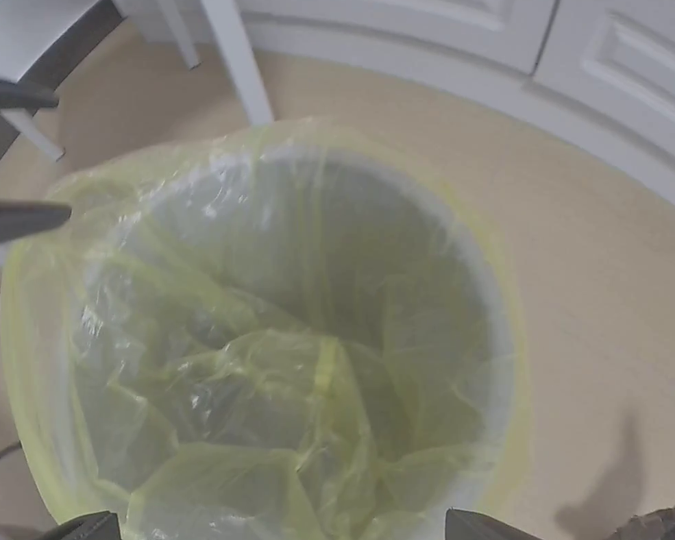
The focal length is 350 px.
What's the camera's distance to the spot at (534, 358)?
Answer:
Approximately 37.1 cm.
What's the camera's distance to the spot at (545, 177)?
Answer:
Approximately 46.7 cm.
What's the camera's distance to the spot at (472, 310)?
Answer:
Approximately 16.1 cm.
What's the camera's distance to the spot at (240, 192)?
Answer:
Approximately 20.1 cm.
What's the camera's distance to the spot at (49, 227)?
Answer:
Approximately 15.3 cm.
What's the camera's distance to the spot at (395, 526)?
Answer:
Approximately 12.3 cm.
